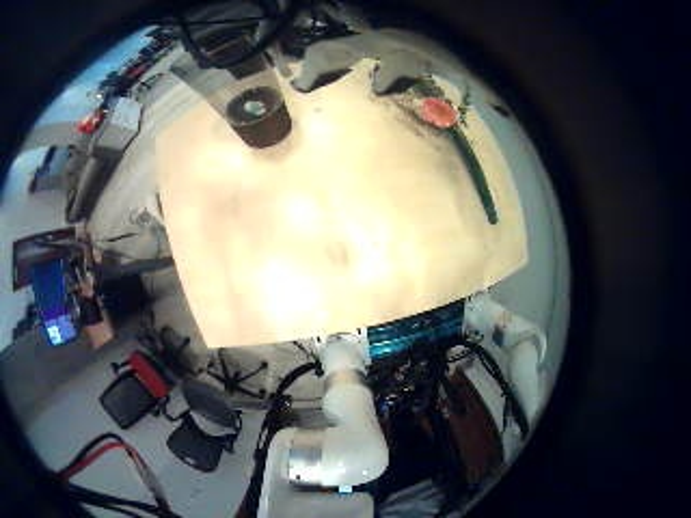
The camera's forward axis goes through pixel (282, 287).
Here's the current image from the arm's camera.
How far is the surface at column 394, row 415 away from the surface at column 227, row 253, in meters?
0.936 m
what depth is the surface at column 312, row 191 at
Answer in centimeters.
29.0 cm
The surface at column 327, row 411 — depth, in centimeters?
22.3 cm
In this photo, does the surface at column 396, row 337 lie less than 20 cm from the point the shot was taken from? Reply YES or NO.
NO
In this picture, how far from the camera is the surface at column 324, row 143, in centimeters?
25.5 cm
